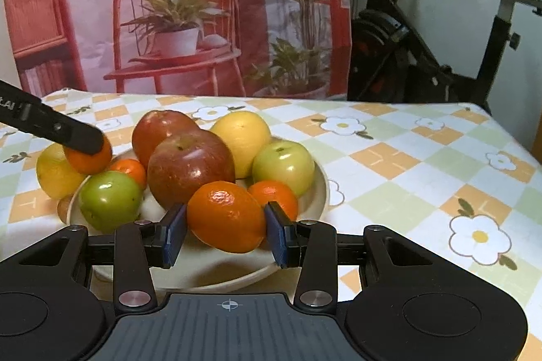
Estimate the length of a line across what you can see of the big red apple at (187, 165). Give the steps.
Real span ≈ 5.7 cm
Edge pixels: (148, 183), (228, 147)
Apparent span = √((228 − 148)² + (183 − 147)²) = 88 px
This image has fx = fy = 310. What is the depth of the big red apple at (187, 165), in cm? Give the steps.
Distance = focal length × real span ÷ apparent span = 310 × 5.7 ÷ 88 = 20.1 cm
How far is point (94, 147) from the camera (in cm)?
18.2
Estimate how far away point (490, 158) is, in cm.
23.9
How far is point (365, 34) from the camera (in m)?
1.15
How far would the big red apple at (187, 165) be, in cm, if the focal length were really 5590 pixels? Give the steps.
Distance = focal length × real span ÷ apparent span = 5590 × 5.7 ÷ 88 = 362.1 cm
